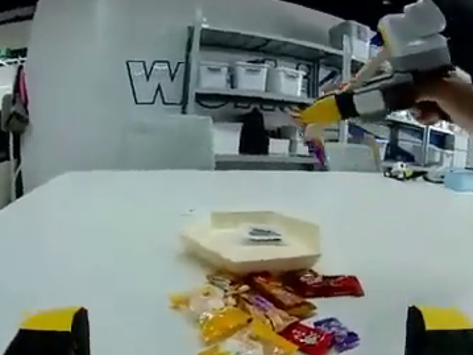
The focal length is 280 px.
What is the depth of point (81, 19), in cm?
198.1
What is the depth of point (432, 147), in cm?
352.0
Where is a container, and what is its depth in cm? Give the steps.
Location: (249, 75)
Endpoints: (234, 75), (267, 78)
Apparent size = √((267 - 234)² + (78 - 75)²) = 33 px
Physical size ≈ 28.5 cm
Depth = focal length · physical size / apparent size = 280 · 28.5 / 33 = 241.8 cm
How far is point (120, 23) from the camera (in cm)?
227.3
